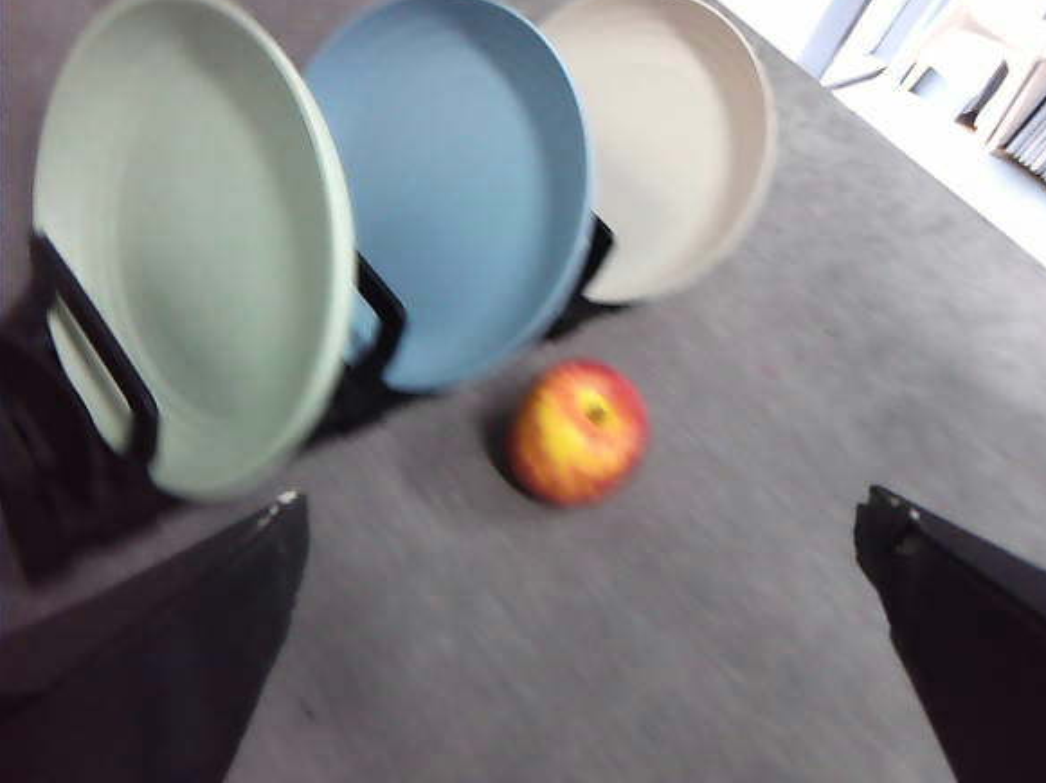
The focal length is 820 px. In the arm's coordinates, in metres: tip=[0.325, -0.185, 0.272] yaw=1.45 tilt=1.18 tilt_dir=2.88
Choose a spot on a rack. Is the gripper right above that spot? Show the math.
Rack: at (72, 434)
Spot straight below the gripper: below the picture
Offset right in the picture ≈ -0.159 m
Offset up in the picture ≈ 0.155 m
Picture right, in the arm's axes = (cos(yaw), sin(yaw)) = (cos(1.45), sin(1.45)) = (0.121, 0.993)
Picture up, in the arm's axes = (-sin(yaw), cos(yaw)) = (-0.993, 0.121)
Move = offset right * picture right + offset up * picture up = -0.159 * (0.121, 0.993) + 0.155 * (-0.993, 0.121) = (-0.173, -0.139) m
New position = tip + move = (0.325, -0.185) + (-0.173, -0.139) = (0.152, -0.324) m
Length of the move = sqrt((-0.173)^2 + (-0.139)^2) = 0.222 m
Lined up (within 0.02 m)? 0.222 >= 0.02, so no
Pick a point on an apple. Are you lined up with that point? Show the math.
Apple: at (578, 434)
Spot straight below the gripper: below the picture
Offset right in the picture ≈ 0.062 m
Offset up in the picture ≈ 0.189 m
Picture right, in the arm's axes = (cos(yaw), sin(yaw)) = (cos(1.45), sin(1.45)) = (0.121, 0.993)
Picture up, in the arm's axes = (-sin(yaw), cos(yaw)) = (-0.993, 0.121)
Move = offset right * picture right + offset up * picture up = 0.062 * (0.121, 0.993) + 0.189 * (-0.993, 0.121) = (-0.180, 0.084) m
New position = tip + move = (0.325, -0.185) + (-0.180, 0.084) = (0.145, -0.101) m
Length of the move = sqrt((-0.180)^2 + 0.084^2) = 0.199 m
Lined up (within 0.02 m)? 0.199 >= 0.02, so no
